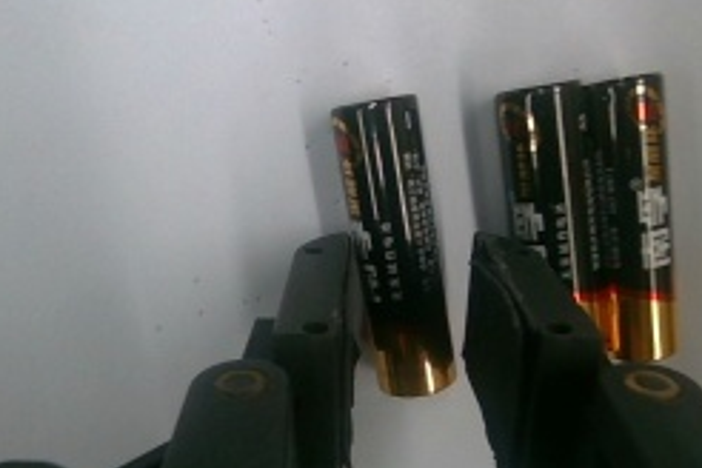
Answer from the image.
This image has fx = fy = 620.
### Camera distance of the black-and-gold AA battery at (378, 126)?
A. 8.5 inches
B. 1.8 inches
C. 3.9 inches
C

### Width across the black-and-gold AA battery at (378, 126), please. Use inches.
0.5 inches

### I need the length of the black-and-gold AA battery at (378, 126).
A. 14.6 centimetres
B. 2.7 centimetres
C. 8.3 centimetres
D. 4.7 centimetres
D

